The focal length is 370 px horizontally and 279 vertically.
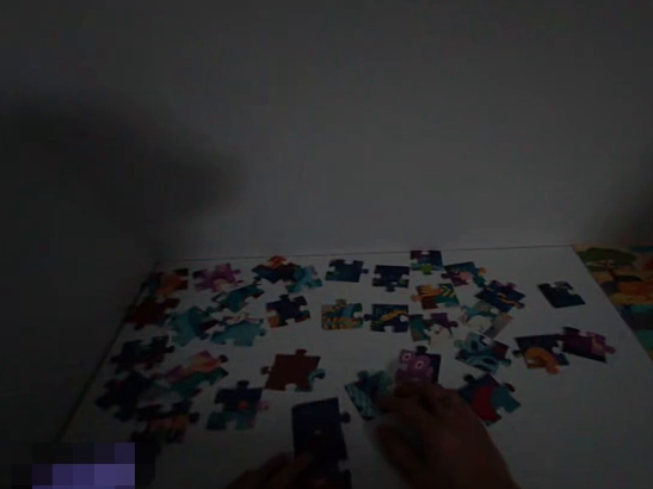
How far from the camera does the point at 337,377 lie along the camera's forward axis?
38.2 cm

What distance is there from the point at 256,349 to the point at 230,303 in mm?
91

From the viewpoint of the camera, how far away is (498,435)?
31.3cm

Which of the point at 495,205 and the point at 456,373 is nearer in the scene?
the point at 456,373

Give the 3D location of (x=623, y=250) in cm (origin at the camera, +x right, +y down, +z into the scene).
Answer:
(43.5, 1.1, 47.7)

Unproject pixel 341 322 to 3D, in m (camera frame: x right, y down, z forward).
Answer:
(0.020, 0.121, 0.438)

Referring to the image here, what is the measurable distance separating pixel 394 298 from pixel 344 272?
0.085 m

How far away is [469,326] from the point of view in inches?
16.09

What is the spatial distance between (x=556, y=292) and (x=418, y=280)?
7.06 inches

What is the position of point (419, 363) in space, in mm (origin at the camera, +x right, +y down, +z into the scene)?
(99, 169, 381)

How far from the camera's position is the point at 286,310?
0.463m

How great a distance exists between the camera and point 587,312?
1.323 feet

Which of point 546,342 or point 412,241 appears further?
point 412,241

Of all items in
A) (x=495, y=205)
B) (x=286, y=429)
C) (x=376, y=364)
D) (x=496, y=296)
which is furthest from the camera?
(x=495, y=205)

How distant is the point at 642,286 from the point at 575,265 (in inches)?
3.51

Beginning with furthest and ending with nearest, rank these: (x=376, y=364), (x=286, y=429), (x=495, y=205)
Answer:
1. (x=495, y=205)
2. (x=376, y=364)
3. (x=286, y=429)

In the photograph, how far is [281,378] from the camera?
39.1cm

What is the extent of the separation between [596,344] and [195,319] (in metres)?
0.464

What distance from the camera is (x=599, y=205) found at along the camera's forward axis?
50.1 cm

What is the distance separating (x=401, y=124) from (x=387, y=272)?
0.295 meters

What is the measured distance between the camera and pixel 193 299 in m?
0.499

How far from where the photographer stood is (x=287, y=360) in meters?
0.408
